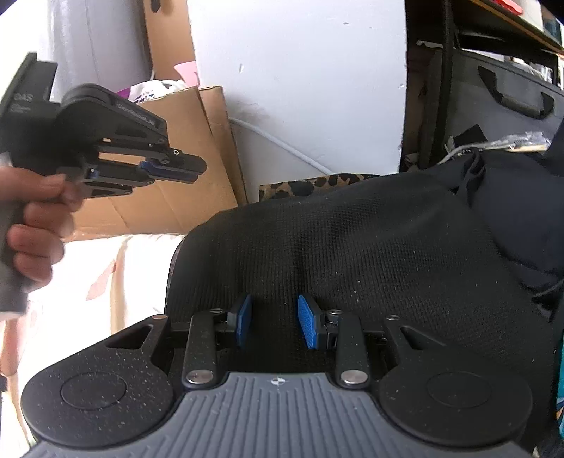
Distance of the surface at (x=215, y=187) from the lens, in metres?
About 0.328 m
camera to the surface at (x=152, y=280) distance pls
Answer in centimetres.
About 31.0 cm
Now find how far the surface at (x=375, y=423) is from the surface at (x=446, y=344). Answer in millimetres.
About 40 mm
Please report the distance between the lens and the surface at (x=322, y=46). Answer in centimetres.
About 22.9 cm
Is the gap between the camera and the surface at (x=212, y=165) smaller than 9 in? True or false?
False
